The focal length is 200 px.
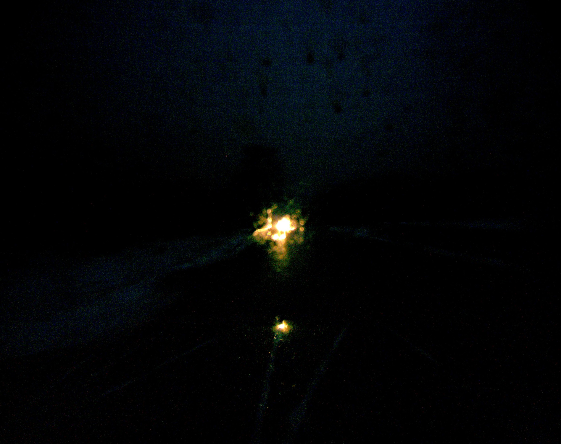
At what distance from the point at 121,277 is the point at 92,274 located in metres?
2.17

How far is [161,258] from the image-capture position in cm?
1185

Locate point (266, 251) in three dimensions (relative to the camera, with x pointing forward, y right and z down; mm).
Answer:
(11119, -853, 1514)

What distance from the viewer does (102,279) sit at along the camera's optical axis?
300 inches

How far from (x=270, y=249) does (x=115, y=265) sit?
333 inches

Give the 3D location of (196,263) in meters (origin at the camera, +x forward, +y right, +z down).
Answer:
(9.11, -3.94, 1.79)

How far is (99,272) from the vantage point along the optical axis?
29.6 ft

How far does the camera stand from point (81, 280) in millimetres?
7823

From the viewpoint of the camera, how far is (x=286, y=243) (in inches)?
559

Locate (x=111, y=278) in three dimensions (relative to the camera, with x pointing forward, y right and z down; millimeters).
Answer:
(7810, -6744, 2139)

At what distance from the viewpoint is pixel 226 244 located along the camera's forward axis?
54.7ft

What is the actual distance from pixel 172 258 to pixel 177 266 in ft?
10.4

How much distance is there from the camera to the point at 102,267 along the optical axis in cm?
1026

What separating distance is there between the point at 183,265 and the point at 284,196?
30.3 m

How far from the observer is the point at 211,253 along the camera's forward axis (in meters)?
12.0

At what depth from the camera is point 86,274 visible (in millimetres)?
8777
